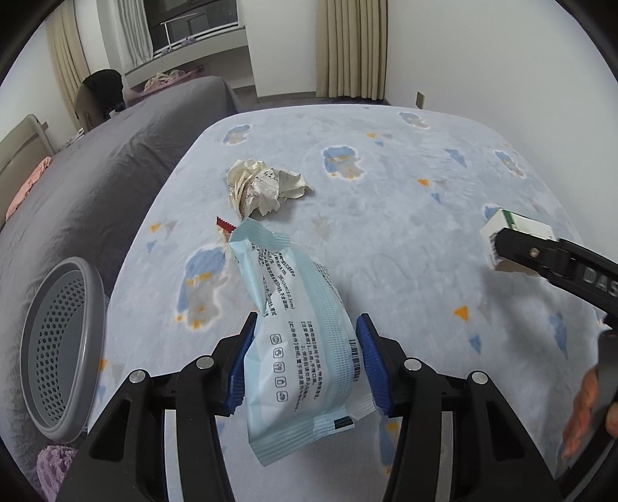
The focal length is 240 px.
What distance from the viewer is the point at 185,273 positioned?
20.8 centimetres

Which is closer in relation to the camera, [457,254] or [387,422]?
[387,422]

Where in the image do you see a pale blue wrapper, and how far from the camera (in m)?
(301, 340), 0.083 m

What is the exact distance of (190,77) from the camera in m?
1.565

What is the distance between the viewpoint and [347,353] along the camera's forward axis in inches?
3.60

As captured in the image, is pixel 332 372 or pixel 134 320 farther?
pixel 134 320

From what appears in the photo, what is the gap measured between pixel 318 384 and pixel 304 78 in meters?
2.092

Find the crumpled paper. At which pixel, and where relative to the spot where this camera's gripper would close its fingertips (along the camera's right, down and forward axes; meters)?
[263,187], offset (-0.043, -0.101, 0.082)

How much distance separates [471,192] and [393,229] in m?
0.147

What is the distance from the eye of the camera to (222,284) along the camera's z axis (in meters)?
0.200

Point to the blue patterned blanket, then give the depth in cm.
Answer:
(386, 239), 21.6 cm

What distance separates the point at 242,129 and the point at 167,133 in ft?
1.355

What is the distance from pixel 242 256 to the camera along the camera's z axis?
3.85 inches

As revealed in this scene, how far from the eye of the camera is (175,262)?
0.217 m

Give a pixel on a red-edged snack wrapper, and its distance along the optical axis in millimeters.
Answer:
(225,224), 195 millimeters

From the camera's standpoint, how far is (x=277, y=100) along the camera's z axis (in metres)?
1.678

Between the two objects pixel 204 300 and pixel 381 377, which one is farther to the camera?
pixel 204 300

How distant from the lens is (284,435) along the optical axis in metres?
0.069

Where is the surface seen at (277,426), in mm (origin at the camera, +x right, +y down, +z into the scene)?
(-11, 58, 67)

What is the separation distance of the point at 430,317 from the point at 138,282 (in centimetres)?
28.5

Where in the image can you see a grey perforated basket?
(58, 348)

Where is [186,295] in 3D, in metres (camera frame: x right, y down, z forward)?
(-0.113, 0.033, 0.195)
